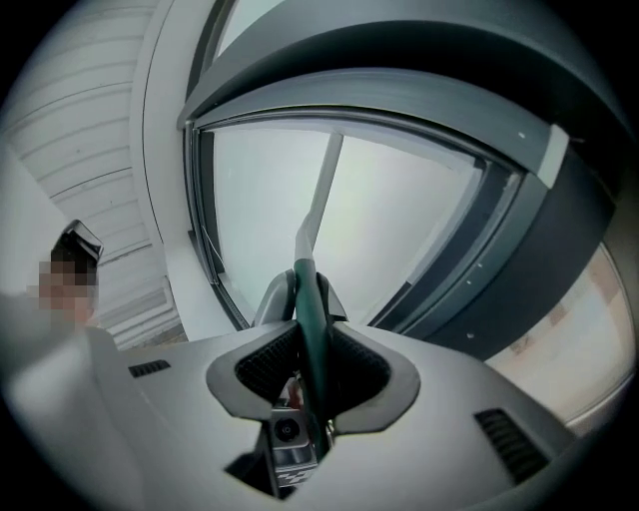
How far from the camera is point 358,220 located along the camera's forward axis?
8.18 inches

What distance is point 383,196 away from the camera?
172mm

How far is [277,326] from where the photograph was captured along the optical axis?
0.266 ft

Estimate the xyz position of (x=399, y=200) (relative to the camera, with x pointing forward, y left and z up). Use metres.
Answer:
(0.161, -0.098, 0.062)

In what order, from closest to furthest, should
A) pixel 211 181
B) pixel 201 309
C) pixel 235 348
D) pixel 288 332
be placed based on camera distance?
pixel 235 348, pixel 288 332, pixel 211 181, pixel 201 309

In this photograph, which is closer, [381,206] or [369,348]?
[369,348]

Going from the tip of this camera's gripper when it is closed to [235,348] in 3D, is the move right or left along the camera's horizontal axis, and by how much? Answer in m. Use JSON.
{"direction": "left", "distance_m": 0.029}

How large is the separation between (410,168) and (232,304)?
93.2 cm

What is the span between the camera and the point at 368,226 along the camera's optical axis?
20.2 cm

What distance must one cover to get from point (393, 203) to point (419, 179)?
0.137 ft

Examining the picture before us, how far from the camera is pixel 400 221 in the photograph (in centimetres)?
17.0

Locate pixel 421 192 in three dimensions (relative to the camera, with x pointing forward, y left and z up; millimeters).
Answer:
(146, -120, 69)

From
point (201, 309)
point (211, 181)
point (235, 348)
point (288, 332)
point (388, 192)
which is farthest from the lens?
point (201, 309)

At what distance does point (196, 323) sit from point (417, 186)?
1.031 meters

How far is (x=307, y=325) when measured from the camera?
0.089m

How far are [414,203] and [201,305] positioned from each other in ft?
3.455

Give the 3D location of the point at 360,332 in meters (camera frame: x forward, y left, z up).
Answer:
(0.075, -0.024, -0.044)

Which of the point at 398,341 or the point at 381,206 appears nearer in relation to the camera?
the point at 398,341

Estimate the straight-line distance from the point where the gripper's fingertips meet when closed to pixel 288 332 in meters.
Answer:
0.030

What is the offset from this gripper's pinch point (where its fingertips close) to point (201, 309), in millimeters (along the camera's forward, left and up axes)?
(603, 664, -279)

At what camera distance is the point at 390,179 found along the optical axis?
0.159 metres

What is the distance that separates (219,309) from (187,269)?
0.442 metres

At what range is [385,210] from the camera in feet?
0.582

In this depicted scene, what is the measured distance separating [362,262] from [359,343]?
17.7 cm

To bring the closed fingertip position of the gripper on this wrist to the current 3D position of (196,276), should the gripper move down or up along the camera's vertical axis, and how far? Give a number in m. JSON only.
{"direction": "down", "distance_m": 0.117}

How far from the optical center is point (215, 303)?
0.769 m

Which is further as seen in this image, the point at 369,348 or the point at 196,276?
the point at 196,276
